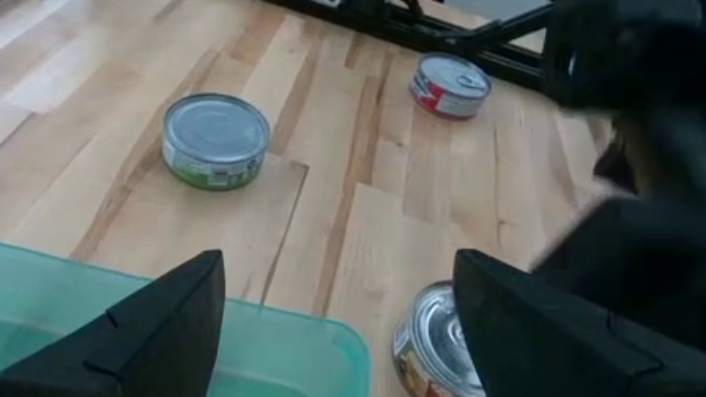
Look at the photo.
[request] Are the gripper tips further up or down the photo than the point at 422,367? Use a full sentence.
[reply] In the photo, the gripper tips appear further up.
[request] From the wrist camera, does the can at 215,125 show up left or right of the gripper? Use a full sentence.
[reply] The lateral correction needed for the can at 215,125 is to the left.
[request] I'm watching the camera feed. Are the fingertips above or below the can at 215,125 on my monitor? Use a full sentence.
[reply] The fingertips appear below the can at 215,125 in the photo.
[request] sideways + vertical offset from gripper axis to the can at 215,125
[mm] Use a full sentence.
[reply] The sideways and vertical offset from the gripper's axis to the can at 215,125 is 78 mm to the left and 44 mm down.
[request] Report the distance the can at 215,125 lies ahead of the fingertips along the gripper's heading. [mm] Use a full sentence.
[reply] Along where the gripper points, the separation between its tips and the can at 215,125 is 305 mm.
